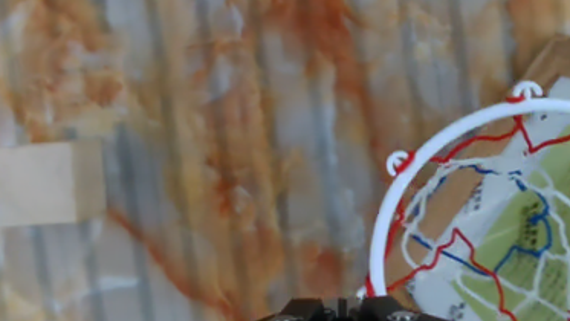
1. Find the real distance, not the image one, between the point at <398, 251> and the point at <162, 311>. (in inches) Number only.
7.9
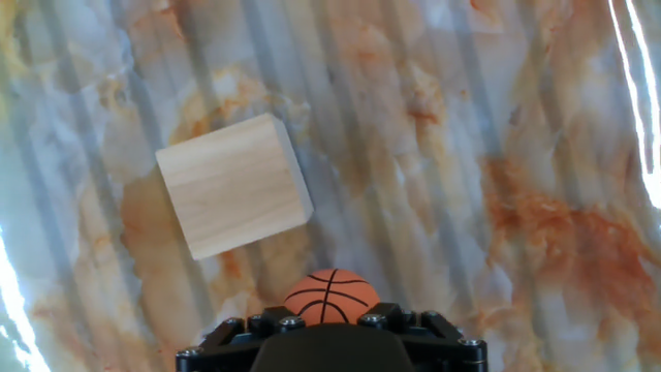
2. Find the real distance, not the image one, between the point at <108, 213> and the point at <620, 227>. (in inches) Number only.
12.7
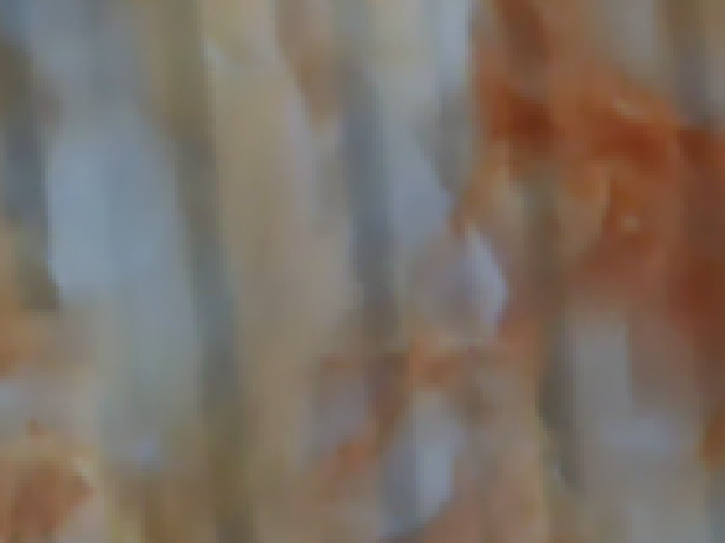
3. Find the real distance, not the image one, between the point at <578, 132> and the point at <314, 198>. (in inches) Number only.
2.6
